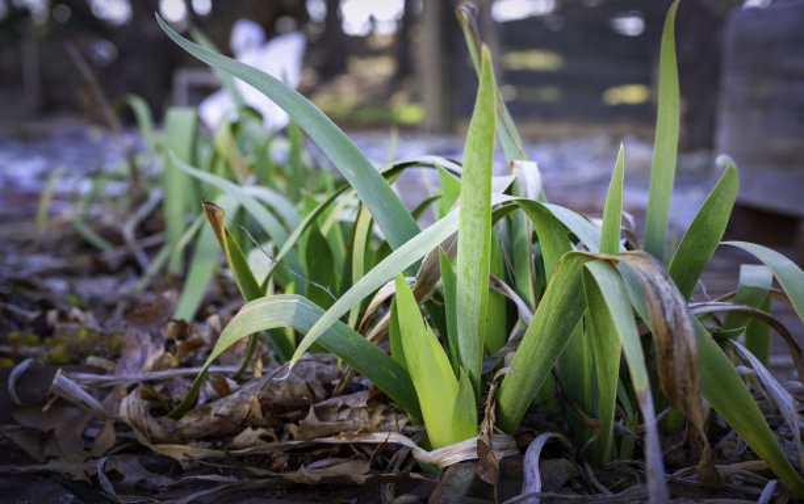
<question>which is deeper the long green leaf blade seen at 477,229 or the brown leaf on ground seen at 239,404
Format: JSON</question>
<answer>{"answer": "brown leaf on ground"}</answer>
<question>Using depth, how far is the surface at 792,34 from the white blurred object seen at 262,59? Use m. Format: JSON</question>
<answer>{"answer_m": 2.54}</answer>
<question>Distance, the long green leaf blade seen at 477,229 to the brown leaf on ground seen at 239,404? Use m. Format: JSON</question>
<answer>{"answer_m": 0.24}</answer>
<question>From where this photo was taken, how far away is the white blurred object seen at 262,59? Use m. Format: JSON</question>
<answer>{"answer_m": 3.83}</answer>
